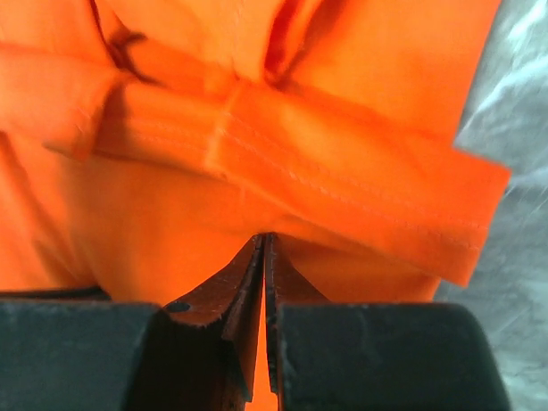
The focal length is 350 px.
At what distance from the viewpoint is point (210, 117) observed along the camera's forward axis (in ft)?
0.416

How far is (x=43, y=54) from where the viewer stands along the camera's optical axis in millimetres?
145

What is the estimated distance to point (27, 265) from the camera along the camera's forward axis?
194 millimetres

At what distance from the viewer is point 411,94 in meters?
0.116

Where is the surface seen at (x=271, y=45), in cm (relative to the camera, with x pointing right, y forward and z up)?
(-0.1, 11.0, 5.1)

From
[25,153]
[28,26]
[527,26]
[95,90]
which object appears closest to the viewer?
[527,26]

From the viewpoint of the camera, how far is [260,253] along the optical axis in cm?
12.3

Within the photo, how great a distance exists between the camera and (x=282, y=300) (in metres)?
0.082

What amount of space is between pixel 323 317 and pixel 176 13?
0.387 ft

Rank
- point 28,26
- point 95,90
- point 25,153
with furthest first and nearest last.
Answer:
1. point 25,153
2. point 28,26
3. point 95,90

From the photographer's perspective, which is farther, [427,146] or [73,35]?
[73,35]

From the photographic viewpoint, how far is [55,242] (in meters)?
0.184

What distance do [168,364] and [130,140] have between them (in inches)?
4.73

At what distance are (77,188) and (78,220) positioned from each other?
0.054ft

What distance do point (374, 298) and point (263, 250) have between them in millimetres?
50

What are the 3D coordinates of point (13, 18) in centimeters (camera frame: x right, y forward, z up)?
(-11.7, 15.6, 8.4)

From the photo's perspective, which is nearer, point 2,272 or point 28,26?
point 28,26

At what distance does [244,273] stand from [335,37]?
0.276 feet

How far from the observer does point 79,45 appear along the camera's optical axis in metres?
0.146

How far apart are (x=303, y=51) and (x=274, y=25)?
0.69 inches

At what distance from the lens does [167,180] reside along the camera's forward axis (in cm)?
15.5

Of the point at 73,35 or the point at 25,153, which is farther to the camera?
the point at 25,153

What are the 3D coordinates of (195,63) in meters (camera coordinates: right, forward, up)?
(-0.031, 0.137, 0.056)
